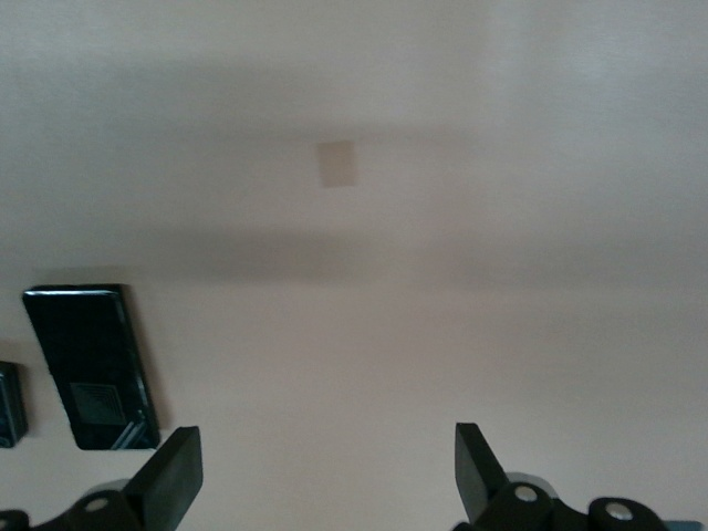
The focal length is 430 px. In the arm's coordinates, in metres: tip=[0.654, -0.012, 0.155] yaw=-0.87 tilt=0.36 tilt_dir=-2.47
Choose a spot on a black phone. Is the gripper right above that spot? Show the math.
Black phone: at (80, 321)
Spot straight below the gripper: (344, 258)
Error right in the image: about -0.201 m
Error up in the image: about -0.043 m
Image right, in the arm's axes = (cos(yaw), sin(yaw)) = (cos(-0.87), sin(-0.87)) = (0.645, -0.764)
Image up, in the arm's axes = (-sin(yaw), cos(yaw)) = (0.764, 0.645)
Move = error right * image right + error up * image up = -0.201 * (0.645, -0.764) + (-0.043) * (0.764, 0.645) = (-0.162, 0.126) m
Goal = tip + move = (0.654, -0.012) + (-0.162, 0.126) = (0.492, 0.114) m
Length of the move = sqrt((-0.162)^2 + 0.126^2) = 0.205 m
Lined up (within 0.02 m)? 0.205 >= 0.02, so no
